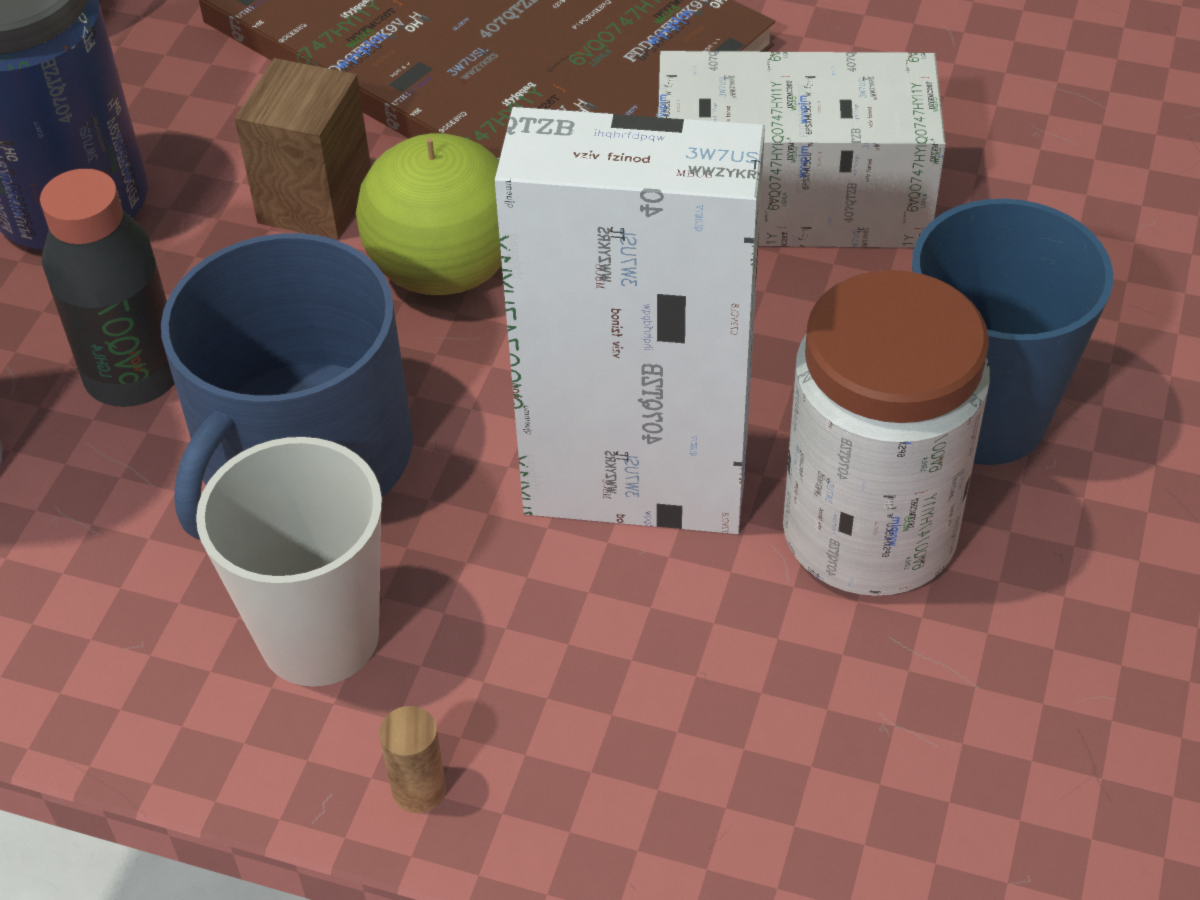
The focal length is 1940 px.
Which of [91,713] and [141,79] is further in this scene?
[141,79]

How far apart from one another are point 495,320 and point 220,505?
198 mm

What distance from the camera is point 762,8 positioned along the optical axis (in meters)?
1.006

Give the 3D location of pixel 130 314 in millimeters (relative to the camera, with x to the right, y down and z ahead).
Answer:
(-194, -56, 801)

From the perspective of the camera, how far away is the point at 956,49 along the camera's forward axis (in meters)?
0.981

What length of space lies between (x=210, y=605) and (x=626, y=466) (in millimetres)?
175

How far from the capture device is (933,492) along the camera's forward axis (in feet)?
2.348

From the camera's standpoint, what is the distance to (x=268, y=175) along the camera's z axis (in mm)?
884

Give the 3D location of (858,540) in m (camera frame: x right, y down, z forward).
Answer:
(0.098, 0.034, 0.735)

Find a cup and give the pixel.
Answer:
(1021, 293)

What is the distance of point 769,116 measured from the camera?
0.854 m

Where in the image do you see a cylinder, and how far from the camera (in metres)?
[413,759], 0.681 metres

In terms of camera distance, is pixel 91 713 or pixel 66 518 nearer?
pixel 91 713

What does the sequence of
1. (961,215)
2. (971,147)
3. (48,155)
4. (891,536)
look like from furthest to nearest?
(971,147) > (48,155) > (961,215) > (891,536)

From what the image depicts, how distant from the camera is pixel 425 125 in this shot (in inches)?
36.65

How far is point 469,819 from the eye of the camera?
2.324 ft

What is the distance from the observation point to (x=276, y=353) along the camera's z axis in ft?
2.753

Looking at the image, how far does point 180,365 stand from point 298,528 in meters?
0.078

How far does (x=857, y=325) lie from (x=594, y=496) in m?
0.142
